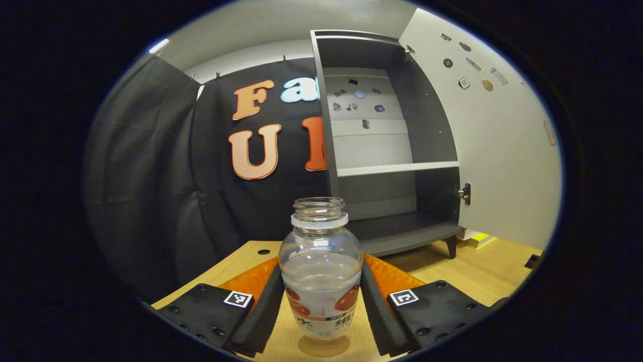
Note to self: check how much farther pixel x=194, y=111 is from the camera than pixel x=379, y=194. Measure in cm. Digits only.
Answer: 18.8
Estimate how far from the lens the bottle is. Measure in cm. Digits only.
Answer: 8.7
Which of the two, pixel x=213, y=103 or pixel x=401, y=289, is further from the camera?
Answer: pixel x=213, y=103
